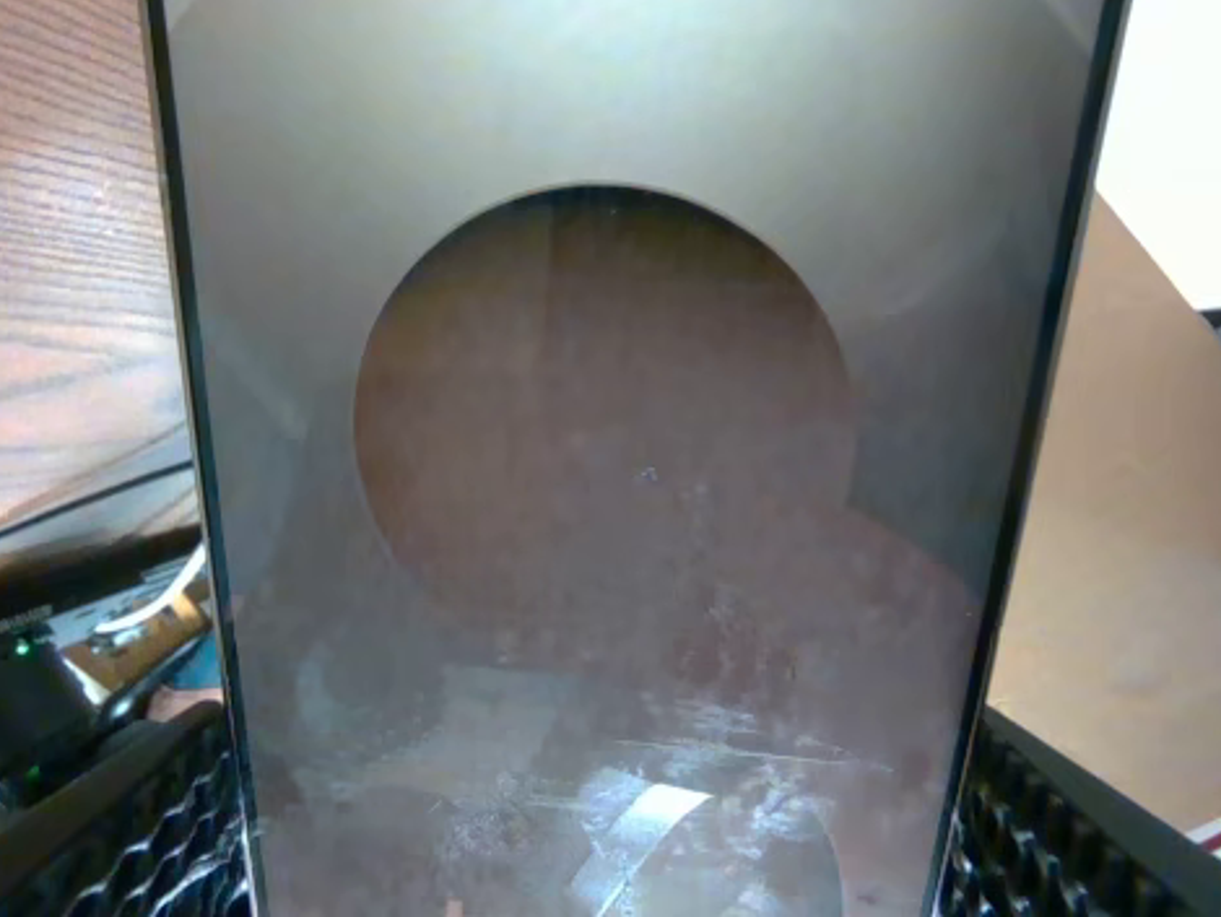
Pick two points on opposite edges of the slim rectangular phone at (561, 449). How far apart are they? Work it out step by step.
Actual size ≈ 7.4 cm
Edges: (198, 449), (1032, 449)
Size in pixels = 1032 − 198 = 834 px
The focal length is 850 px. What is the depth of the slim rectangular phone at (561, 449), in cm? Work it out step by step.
Distance from the camera = focal length × actual size / size in pixels = 850 × 7.4 / 834 = 7.5 cm
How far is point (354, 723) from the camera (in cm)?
8.3
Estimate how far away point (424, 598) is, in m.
0.08
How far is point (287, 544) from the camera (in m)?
0.08
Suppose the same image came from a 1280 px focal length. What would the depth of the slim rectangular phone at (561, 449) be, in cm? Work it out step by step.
Distance from the camera = focal length × actual size / size in pixels = 1280 × 7.4 / 834 = 11.4 cm
